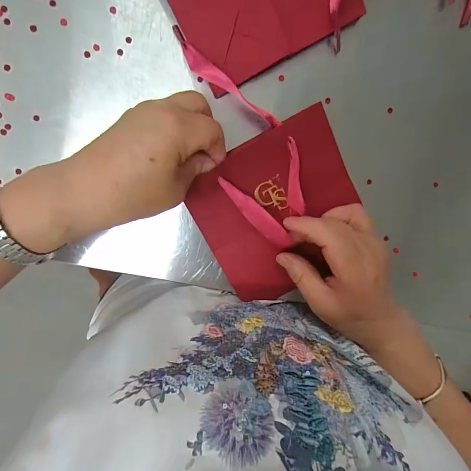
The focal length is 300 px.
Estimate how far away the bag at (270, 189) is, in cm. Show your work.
Opposite edges: (210, 249), (347, 171)
Actual size ≈ 13.7 cm
Apparent size = √((347 − 210)² + (249 − 171)²) = 158 px
Distance = focal length × actual size / apparent size = 300 × 13.7 / 158 = 26.0 cm
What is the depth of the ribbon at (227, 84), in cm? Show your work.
Opposite edges: (173, 27), (278, 126)
Actual size ≈ 11.9 cm
Apparent size = √((278 − 173)² + (126 − 27)²) = 144 px
Distance = focal length × actual size / apparent size = 300 × 11.9 / 144 = 24.8 cm
